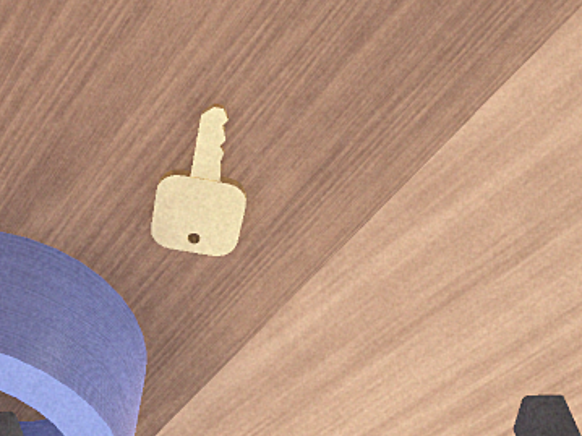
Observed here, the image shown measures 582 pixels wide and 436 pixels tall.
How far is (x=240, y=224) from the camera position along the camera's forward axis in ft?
0.701

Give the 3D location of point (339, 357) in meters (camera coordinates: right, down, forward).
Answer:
(0.017, 0.049, 0.251)

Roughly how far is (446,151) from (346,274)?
0.170ft

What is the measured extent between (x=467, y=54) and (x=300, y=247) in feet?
0.247

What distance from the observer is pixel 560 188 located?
0.215 m

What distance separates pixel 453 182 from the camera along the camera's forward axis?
0.213 metres

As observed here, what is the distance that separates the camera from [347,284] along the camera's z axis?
233 mm

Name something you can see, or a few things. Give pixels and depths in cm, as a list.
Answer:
- key (200,196): 20.8 cm

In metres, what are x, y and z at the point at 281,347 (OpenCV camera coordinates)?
(-0.003, 0.045, 0.248)

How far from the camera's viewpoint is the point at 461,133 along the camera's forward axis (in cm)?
20.4

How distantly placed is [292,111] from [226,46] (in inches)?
1.01

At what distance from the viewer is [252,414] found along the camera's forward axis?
266 millimetres

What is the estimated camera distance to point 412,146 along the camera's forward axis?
0.674 ft

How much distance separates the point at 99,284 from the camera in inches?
8.83
